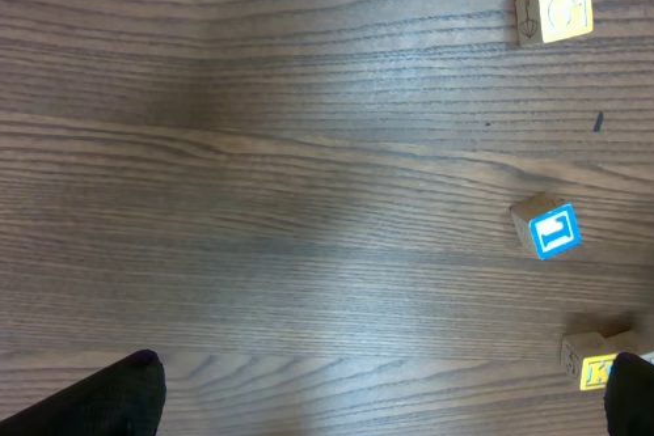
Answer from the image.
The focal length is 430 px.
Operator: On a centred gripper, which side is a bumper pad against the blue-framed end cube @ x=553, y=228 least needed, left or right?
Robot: left
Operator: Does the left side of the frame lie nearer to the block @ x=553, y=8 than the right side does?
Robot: no
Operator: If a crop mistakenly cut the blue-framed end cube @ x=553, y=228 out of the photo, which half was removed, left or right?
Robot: right
